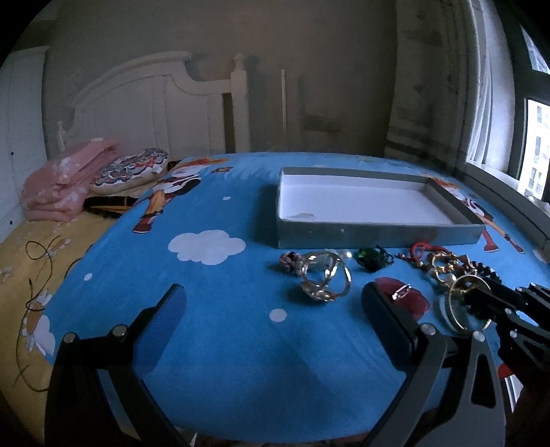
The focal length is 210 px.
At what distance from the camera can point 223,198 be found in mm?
323

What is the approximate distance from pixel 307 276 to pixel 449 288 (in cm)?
14.2

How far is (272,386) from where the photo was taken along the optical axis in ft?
0.334

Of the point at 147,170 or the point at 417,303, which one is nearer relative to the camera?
the point at 417,303

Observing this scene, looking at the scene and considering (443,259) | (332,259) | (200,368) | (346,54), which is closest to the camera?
(200,368)

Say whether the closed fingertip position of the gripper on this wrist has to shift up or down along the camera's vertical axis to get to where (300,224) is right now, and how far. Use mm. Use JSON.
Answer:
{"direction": "up", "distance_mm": 37}

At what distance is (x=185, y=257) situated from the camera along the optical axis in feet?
0.677

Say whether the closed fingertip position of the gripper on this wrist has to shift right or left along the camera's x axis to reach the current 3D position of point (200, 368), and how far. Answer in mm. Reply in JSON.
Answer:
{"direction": "left", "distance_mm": 48}

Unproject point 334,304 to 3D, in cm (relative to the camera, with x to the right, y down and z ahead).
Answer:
(4.8, 6.2, 15.5)

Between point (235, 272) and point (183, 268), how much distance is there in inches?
2.13

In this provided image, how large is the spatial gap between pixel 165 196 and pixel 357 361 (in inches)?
14.38

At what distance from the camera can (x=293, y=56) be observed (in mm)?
762

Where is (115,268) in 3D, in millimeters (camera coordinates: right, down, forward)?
(-178, 47, 185)

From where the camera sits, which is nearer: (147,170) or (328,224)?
(328,224)

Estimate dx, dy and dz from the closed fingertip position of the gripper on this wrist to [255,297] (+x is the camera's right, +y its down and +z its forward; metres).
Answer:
(-0.015, 0.022, 0.034)

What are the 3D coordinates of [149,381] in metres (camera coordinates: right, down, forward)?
(-0.083, 0.104, 0.094)

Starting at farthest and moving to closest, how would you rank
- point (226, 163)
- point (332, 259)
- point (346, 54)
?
point (346, 54) > point (226, 163) > point (332, 259)

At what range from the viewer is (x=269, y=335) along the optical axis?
0.134 metres

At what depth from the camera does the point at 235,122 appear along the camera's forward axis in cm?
91.1

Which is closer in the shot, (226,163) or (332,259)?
(332,259)

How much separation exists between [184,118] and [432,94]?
113.1 centimetres

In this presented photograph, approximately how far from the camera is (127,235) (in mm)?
242

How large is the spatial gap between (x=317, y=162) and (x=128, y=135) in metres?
1.102

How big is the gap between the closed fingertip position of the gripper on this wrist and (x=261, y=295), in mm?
42

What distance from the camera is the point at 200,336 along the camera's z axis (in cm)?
13.2

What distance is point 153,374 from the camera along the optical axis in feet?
0.327

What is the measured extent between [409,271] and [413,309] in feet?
0.220
